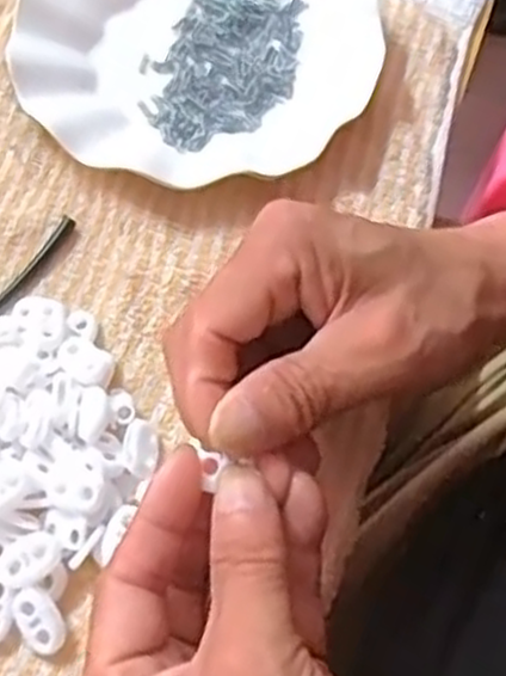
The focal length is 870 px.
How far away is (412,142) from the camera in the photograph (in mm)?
418

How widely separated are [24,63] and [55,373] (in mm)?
162

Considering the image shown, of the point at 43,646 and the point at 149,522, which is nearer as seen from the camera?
the point at 149,522

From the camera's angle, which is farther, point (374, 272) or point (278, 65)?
point (278, 65)

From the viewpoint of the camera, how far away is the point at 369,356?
279 mm

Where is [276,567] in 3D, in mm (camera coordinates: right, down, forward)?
(5, 62, 262)

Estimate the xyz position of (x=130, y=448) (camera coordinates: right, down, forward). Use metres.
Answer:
(-0.047, 0.040, 0.338)

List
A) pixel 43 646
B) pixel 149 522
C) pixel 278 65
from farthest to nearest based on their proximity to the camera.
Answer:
pixel 278 65, pixel 43 646, pixel 149 522

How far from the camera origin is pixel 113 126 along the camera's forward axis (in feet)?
1.34

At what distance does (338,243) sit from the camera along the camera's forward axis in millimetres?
285

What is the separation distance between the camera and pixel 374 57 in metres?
0.42

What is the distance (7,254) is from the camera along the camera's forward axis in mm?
386

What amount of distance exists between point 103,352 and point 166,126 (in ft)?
0.40

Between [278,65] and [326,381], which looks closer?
[326,381]

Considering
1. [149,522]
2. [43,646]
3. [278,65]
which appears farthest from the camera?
[278,65]

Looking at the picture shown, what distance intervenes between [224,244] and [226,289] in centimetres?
10.7

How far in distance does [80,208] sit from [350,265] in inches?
6.42

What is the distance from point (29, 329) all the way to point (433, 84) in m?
0.23

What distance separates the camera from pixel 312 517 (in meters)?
0.29

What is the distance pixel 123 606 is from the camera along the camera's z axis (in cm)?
26.8

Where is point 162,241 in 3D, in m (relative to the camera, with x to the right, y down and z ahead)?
(-0.040, -0.043, 0.390)

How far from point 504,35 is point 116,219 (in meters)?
0.89

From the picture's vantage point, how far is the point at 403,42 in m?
0.45
